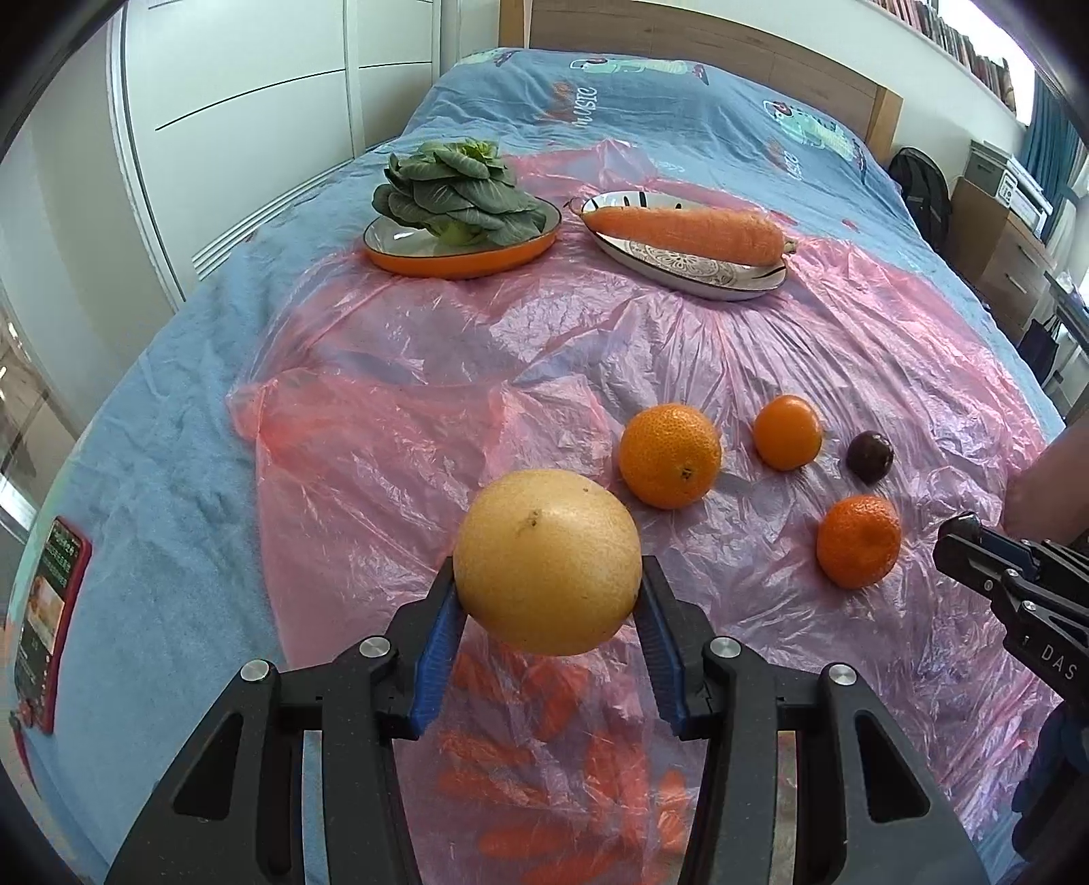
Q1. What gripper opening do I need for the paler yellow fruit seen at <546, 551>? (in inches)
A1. about 1.8 in

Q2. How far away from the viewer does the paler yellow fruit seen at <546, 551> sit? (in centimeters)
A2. about 9.0 cm

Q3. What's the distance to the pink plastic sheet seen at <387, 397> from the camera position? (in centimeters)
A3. about 19.1 cm

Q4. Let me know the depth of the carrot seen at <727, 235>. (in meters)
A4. about 0.284 m

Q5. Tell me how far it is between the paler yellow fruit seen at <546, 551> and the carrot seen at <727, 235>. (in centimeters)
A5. about 31.8 cm

